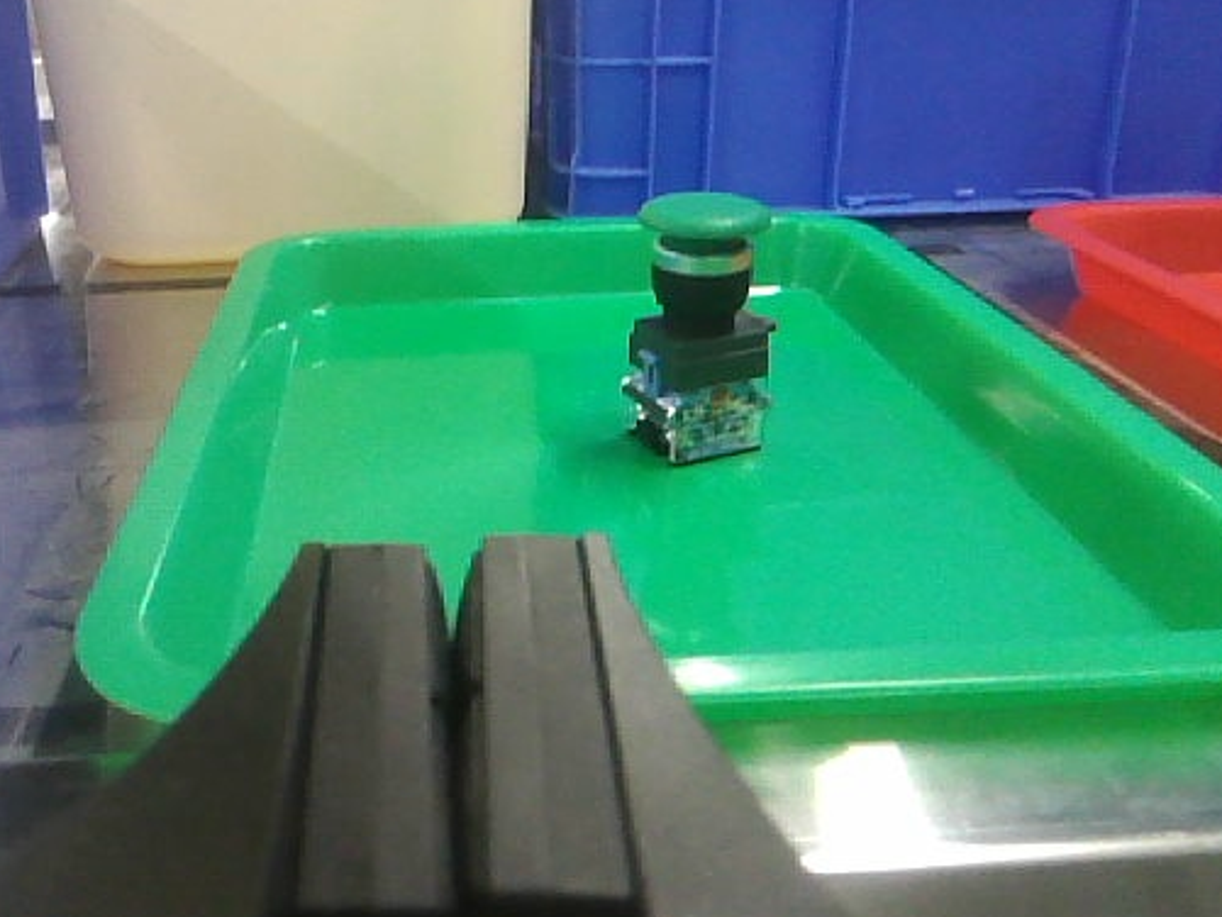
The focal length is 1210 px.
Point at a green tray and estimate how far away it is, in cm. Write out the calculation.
Pixel: (957, 525)
Edge pixels: (149, 468), (1210, 463)
Size in pixels = √((1210 - 149)² + (468 - 463)²) = 1061 px
Actual size ≈ 25.8 cm
Depth = focal length · actual size / size in pixels = 1210 · 25.8 / 1061 = 29.4 cm
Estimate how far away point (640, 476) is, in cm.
35.1
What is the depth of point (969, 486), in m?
0.339
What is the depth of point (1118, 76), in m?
0.589
